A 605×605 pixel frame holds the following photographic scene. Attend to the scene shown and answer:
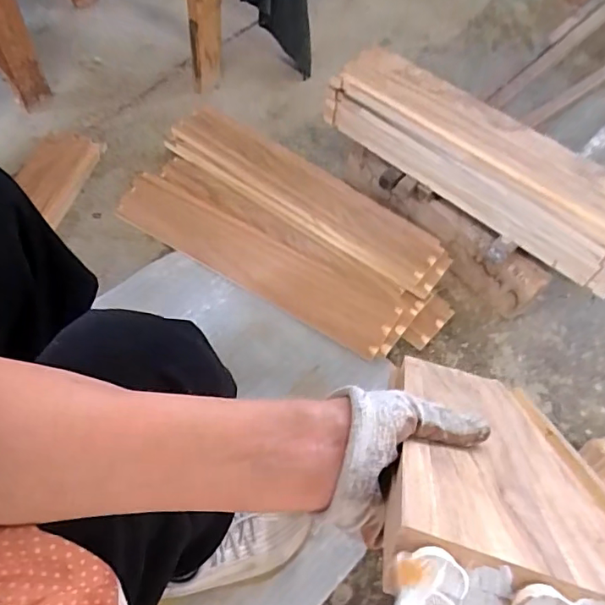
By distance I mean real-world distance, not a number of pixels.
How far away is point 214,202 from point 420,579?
83.7 cm

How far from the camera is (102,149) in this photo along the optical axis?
1.031m

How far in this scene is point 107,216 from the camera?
95.1 centimetres

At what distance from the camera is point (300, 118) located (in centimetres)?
117.0

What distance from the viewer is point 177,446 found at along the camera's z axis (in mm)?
252

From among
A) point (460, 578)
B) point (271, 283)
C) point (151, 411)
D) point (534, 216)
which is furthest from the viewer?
point (271, 283)

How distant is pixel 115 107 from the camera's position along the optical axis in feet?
3.634

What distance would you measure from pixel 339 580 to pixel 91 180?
81.9cm

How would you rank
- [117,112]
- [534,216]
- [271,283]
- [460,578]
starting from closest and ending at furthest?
[460,578], [534,216], [271,283], [117,112]

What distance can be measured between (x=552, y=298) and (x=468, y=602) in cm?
85.3

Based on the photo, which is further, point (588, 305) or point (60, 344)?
point (588, 305)

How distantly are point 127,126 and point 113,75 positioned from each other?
0.519 feet

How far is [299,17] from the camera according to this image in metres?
1.091

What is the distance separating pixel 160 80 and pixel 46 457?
1.059m

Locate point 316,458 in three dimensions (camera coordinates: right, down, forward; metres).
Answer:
(0.006, 0.081, 0.261)

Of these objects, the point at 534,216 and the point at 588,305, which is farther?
the point at 588,305

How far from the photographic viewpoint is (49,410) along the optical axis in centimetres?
24.6

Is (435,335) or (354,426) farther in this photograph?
(435,335)

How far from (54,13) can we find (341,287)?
39.18 inches

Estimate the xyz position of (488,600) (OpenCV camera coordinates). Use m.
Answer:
(0.073, 0.118, 0.199)

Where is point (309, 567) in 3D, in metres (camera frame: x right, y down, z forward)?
(0.008, 0.361, 0.674)

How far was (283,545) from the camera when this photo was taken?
0.654 meters

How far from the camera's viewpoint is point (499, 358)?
2.947 feet
